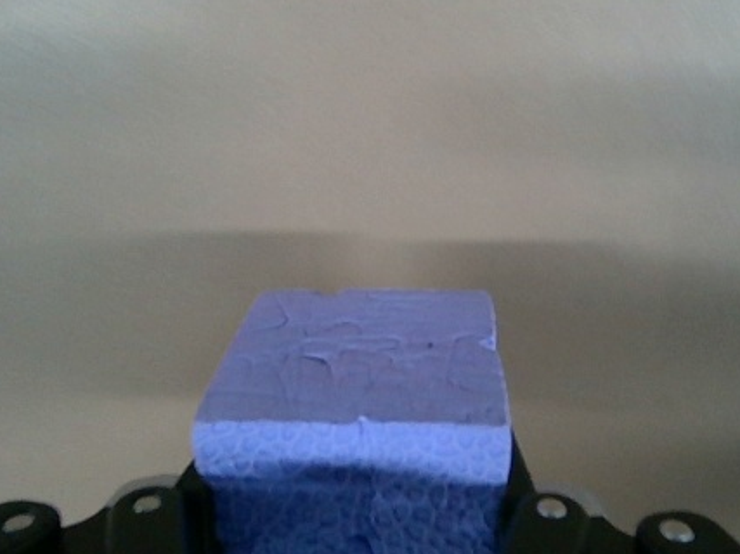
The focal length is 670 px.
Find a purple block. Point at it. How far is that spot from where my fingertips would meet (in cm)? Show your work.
Where the fingertips would meet: at (367, 465), depth ≈ 16.4 cm
Purple block: at (352, 433), depth ≈ 11.4 cm
Forward = object depth − fingertip depth = 11.4 − 16.4 = -5.0 cm
Right of the fingertips ≈ 0.1 cm
Down from the fingertips ≈ -2.5 cm
Total distance = √(forward² + right² + down²) = √((-5.0)² + 0.1² + (-2.5)²) = 5.6 cm
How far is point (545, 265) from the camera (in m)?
0.256
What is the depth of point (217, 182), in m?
0.245
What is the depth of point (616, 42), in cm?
23.7
